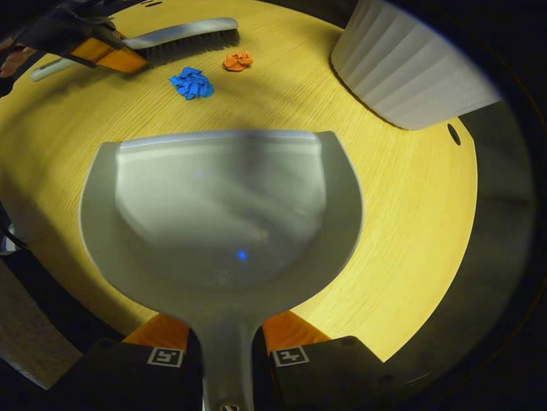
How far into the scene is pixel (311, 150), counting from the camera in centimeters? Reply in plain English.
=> The camera sees pixel (311, 150) at a depth of 18.6 cm.
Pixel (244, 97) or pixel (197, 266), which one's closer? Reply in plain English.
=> Of pixel (244, 97) and pixel (197, 266), the one nearer the lens is pixel (197, 266).
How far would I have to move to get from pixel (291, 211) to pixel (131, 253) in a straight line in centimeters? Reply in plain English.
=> The distance separating pixel (291, 211) and pixel (131, 253) is roughly 13.9 cm.
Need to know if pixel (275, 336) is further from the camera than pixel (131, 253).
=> no
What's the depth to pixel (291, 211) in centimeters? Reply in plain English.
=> The distance between the lens and pixel (291, 211) is 17.5 cm.
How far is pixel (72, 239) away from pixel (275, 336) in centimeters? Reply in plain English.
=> As the crow flies, pixel (72, 239) to pixel (275, 336) is 23.3 cm.
